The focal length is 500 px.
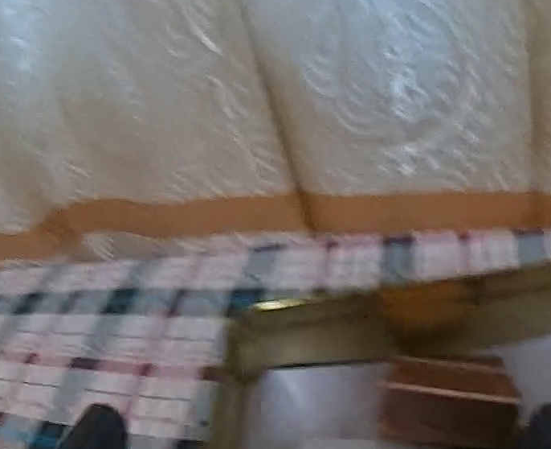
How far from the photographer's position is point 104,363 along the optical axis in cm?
25.2

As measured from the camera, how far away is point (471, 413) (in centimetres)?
12.1

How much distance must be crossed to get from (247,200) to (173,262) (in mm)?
65

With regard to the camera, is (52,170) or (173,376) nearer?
(173,376)

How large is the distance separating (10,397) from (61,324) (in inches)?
2.42

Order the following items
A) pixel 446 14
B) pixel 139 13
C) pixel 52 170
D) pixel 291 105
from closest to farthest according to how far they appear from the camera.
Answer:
1. pixel 446 14
2. pixel 139 13
3. pixel 291 105
4. pixel 52 170

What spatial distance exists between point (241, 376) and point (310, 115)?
0.532 feet

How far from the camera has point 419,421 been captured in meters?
0.127

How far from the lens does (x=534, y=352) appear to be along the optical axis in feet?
0.642

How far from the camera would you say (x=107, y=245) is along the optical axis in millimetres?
367

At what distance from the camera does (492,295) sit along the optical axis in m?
0.194

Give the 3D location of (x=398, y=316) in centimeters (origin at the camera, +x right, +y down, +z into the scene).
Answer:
(5.1, 3.8, 19.7)

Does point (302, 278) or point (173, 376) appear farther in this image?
point (302, 278)

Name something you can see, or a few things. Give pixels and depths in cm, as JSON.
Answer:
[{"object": "copper box", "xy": [447, 404], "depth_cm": 12.4}]

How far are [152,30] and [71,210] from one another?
0.171m

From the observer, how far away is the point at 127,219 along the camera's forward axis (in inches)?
13.89

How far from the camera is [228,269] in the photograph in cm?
30.8

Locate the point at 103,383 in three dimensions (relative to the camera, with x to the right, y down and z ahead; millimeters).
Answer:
(-92, 81, 239)
